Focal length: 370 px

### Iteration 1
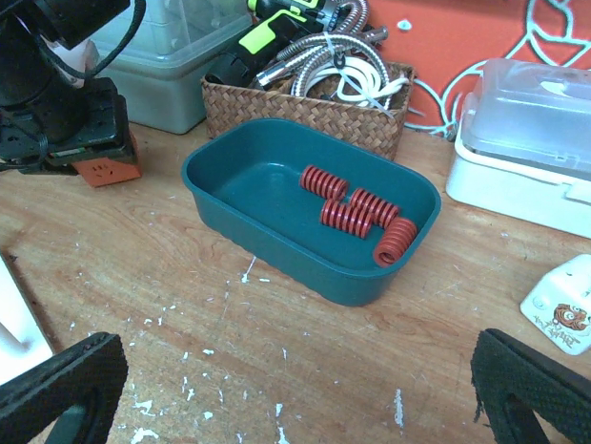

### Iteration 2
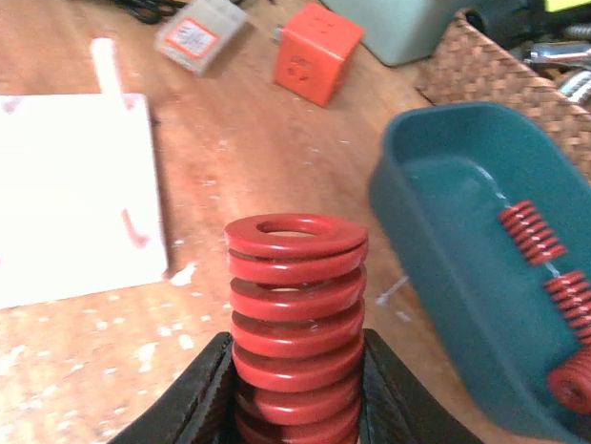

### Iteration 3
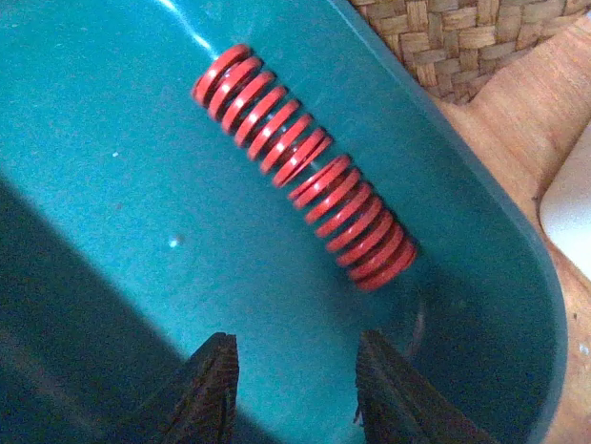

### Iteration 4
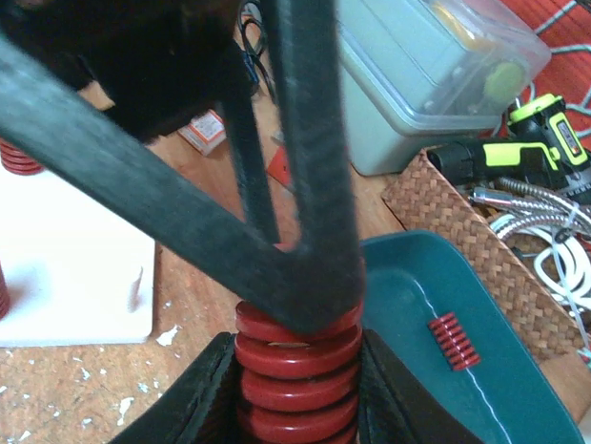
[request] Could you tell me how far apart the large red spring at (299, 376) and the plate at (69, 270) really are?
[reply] Roughly 24.5 centimeters.
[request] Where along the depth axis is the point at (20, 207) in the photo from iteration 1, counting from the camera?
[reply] Its depth is about 41.2 centimeters.
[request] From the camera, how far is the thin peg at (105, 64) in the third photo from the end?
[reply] Maybe 24.3 centimeters.
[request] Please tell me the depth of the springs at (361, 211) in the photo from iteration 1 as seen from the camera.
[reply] 39.0 centimeters from the camera.
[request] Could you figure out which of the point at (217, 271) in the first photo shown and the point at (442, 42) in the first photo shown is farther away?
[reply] The more distant is the point at (442, 42) in the first photo shown.
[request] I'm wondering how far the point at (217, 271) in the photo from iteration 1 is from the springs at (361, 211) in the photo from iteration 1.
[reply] 15.9 centimeters
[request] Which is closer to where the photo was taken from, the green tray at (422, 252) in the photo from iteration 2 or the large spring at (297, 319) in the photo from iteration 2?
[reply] Going with the large spring.
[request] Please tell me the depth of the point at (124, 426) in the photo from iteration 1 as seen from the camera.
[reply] The camera is 25.9 centimeters from the point at (124, 426) in the photo from iteration 1.
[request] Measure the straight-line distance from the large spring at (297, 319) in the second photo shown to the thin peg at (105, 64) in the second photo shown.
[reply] Looks like 24.8 centimeters.
